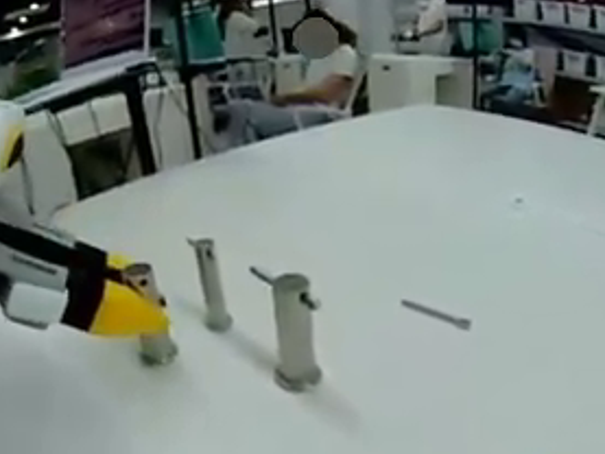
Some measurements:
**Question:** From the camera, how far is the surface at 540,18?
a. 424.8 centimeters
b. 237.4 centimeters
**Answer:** a

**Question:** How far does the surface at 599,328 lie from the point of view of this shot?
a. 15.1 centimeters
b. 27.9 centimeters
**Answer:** b

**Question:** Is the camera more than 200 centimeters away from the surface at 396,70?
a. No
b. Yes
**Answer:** b

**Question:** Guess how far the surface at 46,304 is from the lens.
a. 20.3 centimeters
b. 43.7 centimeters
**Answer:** a

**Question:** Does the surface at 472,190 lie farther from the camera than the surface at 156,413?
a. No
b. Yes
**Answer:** b

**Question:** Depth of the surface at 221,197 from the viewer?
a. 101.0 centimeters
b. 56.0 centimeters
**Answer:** b

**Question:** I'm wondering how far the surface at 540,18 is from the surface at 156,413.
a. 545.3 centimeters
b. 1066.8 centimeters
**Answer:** a

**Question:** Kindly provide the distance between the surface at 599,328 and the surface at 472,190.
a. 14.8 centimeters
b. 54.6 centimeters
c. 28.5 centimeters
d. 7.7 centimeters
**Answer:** c

